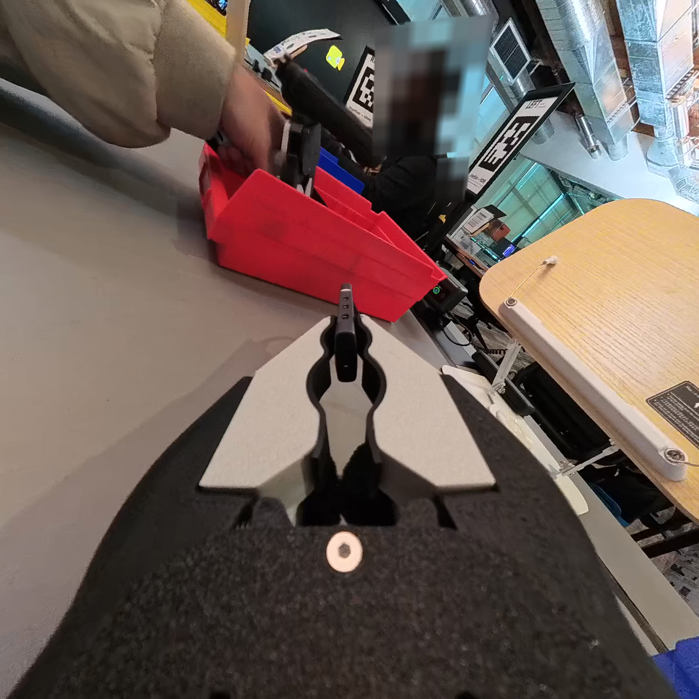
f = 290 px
Of the point at (342, 379) and the point at (251, 395), the shallower in depth is the point at (251, 395).
In the comparison between the point at (535, 265) and the point at (497, 174), the closer to the camera is the point at (535, 265).
When the point at (81, 211) and the point at (273, 440) are compared by distance to the camera, the closer is the point at (273, 440).
In this image, the depth of the point at (213, 45) is roughly 24.7 centimetres.
The Euclidean distance from the point at (213, 45) to the point at (81, 211) measures 17.8 centimetres.
